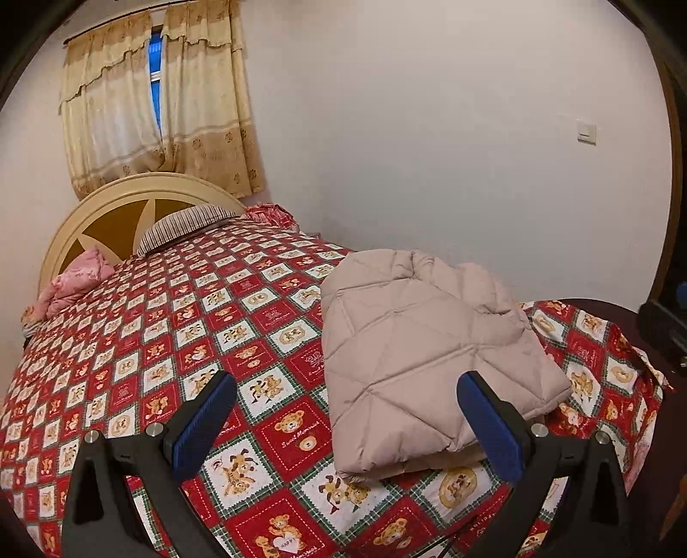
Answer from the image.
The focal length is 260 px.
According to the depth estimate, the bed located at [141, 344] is 47 cm from the camera.
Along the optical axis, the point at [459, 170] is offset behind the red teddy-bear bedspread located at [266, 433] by 78 cm.
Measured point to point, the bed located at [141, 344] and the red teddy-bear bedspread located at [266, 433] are 42 cm apart.
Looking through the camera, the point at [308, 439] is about 28 cm away.
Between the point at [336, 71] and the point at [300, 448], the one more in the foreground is the point at [300, 448].
